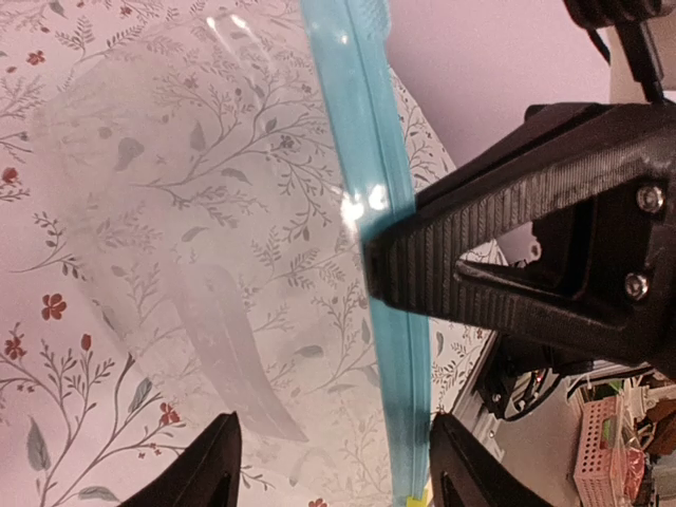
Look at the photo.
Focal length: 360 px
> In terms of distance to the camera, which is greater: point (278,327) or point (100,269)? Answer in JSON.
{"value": "point (278,327)"}
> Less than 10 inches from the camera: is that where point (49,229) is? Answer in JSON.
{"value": true}
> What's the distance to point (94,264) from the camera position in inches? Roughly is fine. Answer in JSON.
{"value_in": 7}
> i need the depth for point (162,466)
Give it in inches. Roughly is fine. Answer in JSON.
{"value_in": 7}
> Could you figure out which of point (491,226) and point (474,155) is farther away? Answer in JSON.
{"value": "point (474,155)"}
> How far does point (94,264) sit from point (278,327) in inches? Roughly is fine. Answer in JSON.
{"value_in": 5}
